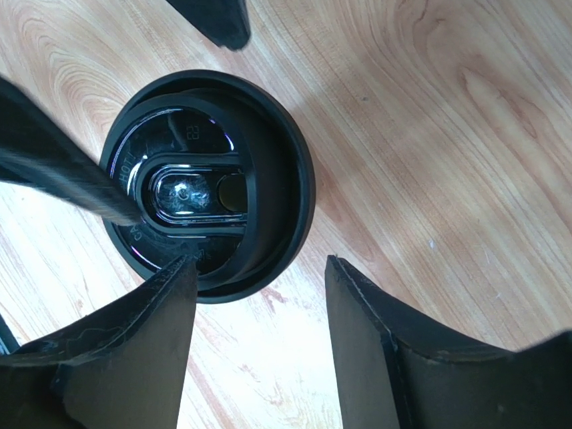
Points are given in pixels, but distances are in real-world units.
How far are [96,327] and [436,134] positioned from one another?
19.2 cm

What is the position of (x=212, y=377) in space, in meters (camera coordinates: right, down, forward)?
(-0.048, 0.107, 0.279)

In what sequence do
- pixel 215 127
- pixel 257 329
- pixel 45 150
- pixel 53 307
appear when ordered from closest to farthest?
1. pixel 45 150
2. pixel 215 127
3. pixel 257 329
4. pixel 53 307

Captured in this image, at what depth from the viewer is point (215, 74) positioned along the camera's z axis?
0.499 feet

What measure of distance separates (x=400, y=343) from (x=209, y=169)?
0.091m

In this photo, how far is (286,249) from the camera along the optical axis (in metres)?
0.154

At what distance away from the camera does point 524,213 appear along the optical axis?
21.9 cm

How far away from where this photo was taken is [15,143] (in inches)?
3.12

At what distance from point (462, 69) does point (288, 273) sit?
0.143 metres

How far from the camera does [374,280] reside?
243 mm

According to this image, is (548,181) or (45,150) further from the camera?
(548,181)

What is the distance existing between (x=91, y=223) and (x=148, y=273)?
153mm

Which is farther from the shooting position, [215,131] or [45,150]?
[215,131]

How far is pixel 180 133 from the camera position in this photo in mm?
146

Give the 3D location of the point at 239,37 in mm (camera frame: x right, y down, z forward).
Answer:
(-16, -60, 146)

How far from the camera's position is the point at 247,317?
0.266m

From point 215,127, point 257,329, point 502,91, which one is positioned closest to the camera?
point 215,127

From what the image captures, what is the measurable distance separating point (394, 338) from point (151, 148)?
0.349ft

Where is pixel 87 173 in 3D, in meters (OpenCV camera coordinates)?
(-0.046, -0.009, 0.098)

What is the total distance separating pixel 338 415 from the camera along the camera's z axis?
25.9 centimetres

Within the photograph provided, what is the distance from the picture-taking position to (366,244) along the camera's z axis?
24.2cm

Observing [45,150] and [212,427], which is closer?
[45,150]

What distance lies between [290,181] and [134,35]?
0.178 metres
